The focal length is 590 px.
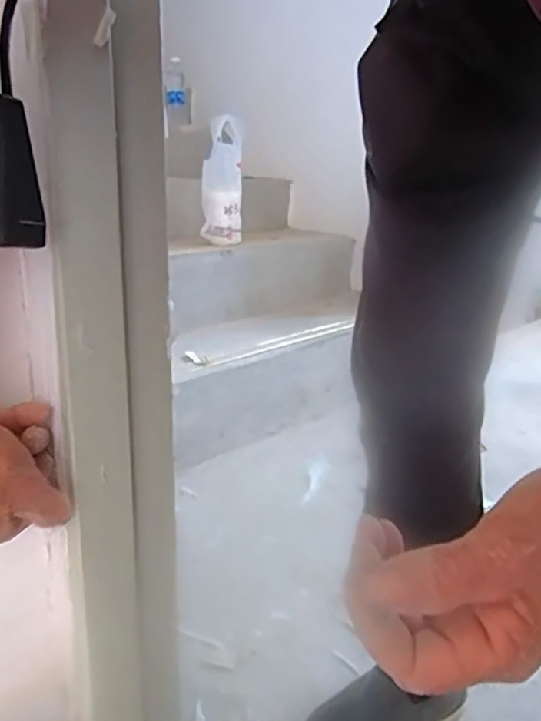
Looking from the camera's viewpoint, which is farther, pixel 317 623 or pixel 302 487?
pixel 302 487

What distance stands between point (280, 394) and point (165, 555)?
0.825m

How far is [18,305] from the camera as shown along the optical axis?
366mm

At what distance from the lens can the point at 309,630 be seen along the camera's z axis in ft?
2.406

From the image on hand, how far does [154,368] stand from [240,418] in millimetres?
830

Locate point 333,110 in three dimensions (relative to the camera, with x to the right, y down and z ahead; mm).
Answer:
(209, -829, 1900)

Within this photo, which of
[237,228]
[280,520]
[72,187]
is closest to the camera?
[72,187]

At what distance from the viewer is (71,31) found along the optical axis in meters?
0.293

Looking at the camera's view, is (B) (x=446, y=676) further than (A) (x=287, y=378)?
No

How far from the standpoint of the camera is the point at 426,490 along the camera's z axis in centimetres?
47.5

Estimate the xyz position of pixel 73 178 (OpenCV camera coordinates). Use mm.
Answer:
(-112, -103, 323)

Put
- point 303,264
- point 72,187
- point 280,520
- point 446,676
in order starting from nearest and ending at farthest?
point 446,676 < point 72,187 < point 280,520 < point 303,264

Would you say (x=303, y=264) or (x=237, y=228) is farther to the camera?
(x=303, y=264)

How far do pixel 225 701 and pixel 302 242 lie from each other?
1282 millimetres

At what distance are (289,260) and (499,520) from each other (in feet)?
4.814

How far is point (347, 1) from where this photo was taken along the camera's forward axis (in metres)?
1.765

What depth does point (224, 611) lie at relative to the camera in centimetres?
74.0

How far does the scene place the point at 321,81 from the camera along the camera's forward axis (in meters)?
1.848

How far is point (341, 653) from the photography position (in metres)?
0.698

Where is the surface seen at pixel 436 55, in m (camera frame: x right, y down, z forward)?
(0.121, -0.223, 0.420)

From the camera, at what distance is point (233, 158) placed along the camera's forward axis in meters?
1.420

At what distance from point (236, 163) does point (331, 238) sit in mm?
444

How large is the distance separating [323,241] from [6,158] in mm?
1515
